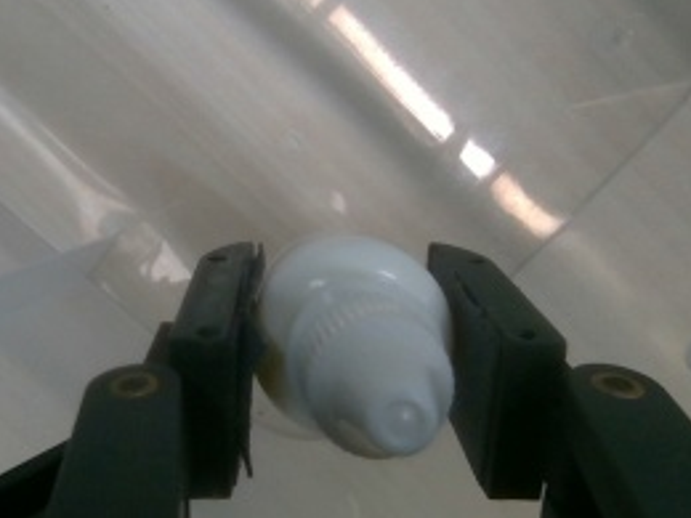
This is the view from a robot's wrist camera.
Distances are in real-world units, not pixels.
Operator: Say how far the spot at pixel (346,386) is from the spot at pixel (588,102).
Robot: 5.3 in
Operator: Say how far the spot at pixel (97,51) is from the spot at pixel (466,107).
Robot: 4.2 in
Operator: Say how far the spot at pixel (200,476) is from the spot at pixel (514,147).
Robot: 5.2 in
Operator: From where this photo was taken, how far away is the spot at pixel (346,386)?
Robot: 2.8 in
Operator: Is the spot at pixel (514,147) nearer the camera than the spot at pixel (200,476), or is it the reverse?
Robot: the spot at pixel (200,476)
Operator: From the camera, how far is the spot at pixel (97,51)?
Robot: 6.1 in
